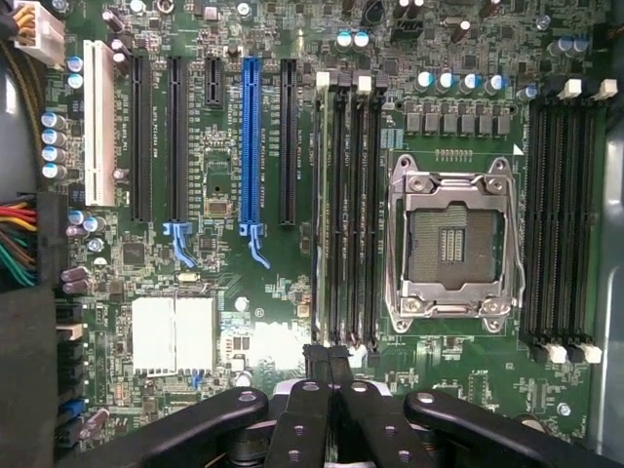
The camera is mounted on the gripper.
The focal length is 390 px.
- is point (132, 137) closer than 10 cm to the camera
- No
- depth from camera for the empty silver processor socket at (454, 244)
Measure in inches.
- Approximately 8.7 in
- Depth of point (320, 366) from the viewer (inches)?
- Approximately 5.2 in
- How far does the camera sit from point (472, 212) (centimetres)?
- Approximately 22.0 cm
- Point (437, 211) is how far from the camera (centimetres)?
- Approximately 21.9 cm
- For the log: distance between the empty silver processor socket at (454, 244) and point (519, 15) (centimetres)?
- Approximately 13.7 cm
